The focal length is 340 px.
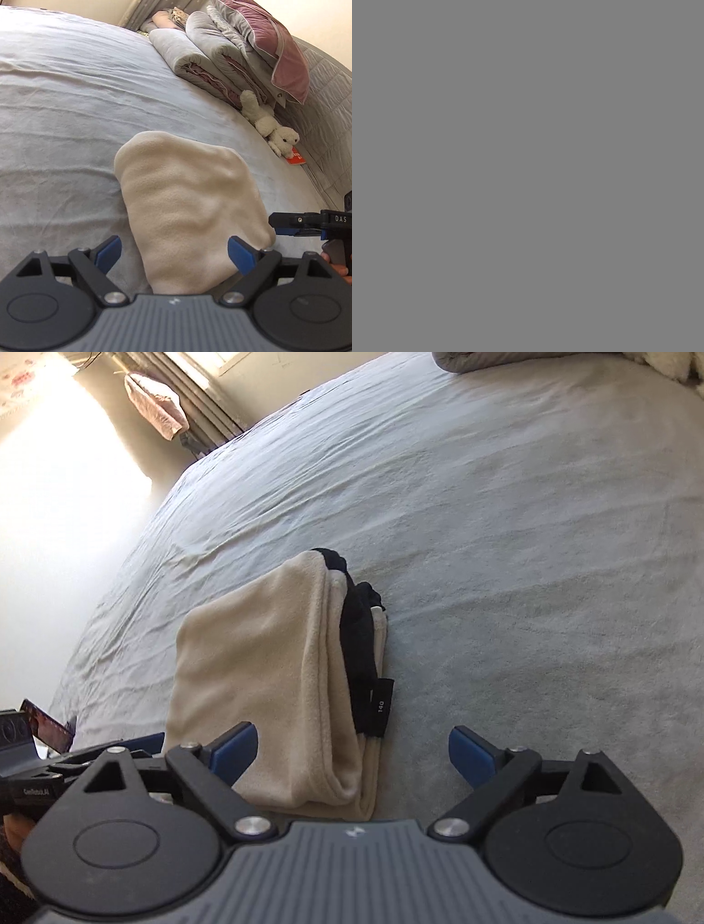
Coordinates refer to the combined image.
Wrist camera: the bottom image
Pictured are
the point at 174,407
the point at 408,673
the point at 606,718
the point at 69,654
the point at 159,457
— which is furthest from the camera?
the point at 159,457

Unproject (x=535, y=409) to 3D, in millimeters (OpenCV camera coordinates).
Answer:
(213, -269, 283)

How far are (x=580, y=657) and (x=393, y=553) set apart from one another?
0.568 ft

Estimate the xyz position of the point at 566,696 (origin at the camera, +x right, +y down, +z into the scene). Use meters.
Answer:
(0.107, 0.029, 0.143)

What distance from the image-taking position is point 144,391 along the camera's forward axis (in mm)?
1583

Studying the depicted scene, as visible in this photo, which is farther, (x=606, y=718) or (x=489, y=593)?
(x=489, y=593)

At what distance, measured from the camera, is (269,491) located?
542 millimetres

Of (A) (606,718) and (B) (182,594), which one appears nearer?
(A) (606,718)

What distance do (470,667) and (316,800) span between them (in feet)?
0.356

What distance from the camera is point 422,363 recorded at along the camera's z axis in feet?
2.050

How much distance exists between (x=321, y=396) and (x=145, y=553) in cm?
80.2

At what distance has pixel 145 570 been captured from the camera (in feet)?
2.663

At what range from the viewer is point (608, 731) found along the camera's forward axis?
12.1 cm

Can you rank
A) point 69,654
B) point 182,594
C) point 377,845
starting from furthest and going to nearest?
1. point 69,654
2. point 182,594
3. point 377,845

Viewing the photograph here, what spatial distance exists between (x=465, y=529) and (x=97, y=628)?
1071 mm

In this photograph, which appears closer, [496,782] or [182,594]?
[496,782]

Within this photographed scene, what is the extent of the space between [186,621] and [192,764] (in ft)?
0.712

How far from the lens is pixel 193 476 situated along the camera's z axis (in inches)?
51.24

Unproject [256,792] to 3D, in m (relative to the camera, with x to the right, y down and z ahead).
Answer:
(-0.049, 0.078, 0.154)

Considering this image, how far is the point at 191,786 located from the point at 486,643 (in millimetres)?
168

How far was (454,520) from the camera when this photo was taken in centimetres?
25.9

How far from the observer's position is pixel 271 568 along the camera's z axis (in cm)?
37.9

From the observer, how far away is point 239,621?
0.737ft
